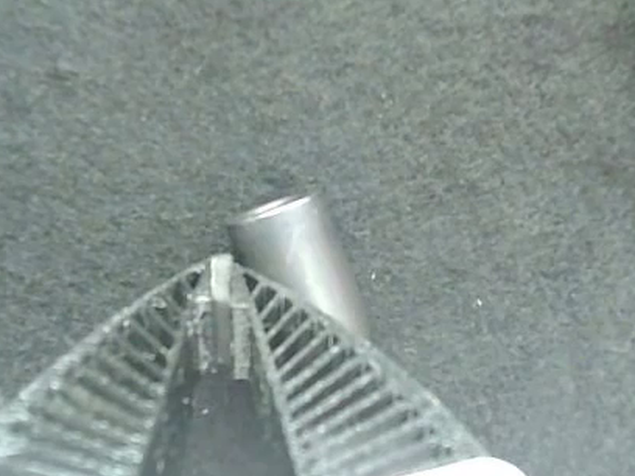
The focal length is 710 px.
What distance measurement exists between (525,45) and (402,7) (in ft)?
0.080

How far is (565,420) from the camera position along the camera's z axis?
0.140 meters

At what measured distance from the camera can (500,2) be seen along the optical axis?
5.20 inches

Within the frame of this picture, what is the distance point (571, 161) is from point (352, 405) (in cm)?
6.9

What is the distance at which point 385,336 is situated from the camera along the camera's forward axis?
0.446ft

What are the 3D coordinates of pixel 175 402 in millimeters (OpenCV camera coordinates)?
(-20, 23, 102)

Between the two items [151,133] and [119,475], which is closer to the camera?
[119,475]

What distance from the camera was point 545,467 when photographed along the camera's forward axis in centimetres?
14.0

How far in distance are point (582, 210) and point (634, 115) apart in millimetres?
20

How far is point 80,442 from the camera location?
88 millimetres

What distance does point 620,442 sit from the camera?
0.141 metres

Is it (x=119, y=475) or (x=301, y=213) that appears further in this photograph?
(x=301, y=213)

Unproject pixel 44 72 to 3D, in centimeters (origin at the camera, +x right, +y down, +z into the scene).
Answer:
(-5.0, -3.0, 12.6)

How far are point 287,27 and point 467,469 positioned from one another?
0.268 ft

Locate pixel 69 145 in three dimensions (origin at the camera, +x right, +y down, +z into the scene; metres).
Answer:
(-0.046, -0.017, 0.128)

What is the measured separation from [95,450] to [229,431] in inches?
1.85

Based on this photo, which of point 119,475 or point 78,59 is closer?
point 119,475

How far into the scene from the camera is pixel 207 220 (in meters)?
0.131

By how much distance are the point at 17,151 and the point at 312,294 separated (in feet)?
0.197

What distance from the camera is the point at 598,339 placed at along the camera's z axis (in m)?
0.139

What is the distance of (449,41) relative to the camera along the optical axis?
0.132 meters
